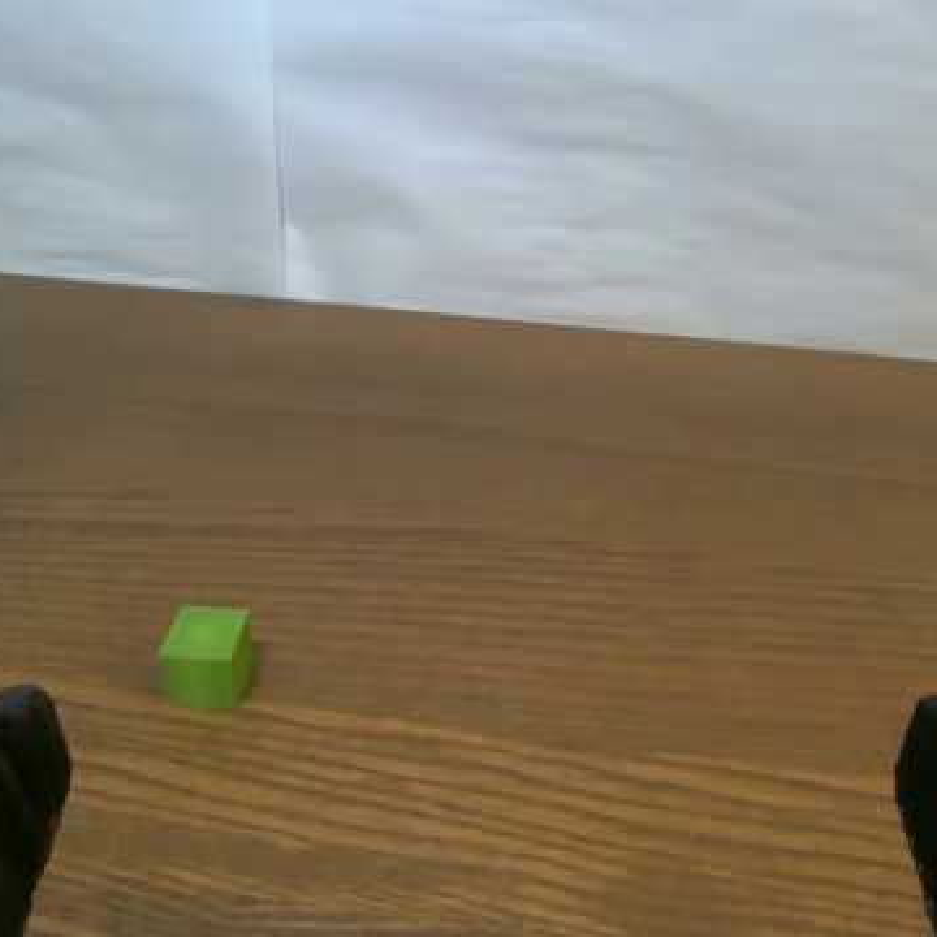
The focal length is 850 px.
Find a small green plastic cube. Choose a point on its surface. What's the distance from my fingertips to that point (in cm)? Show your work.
Where the fingertips would meet: at (486, 730), depth ≈ 9.8 cm
Small green plastic cube: at (206, 654), depth ≈ 30.6 cm
Forward = object depth - fingertip depth = 30.6 - 9.8 = 20.8 cm
Right of the fingertips ≈ -10.0 cm
Down from the fingertips ≈ 3.5 cm
Straight-line distance = sqrt(forward^2 + right^2 + down^2) = sqrt(20.8^2 + (-10.0)^2 + 3.5^2) = 23.3 cm
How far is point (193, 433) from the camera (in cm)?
48.3
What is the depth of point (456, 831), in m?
0.279
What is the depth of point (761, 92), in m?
0.531
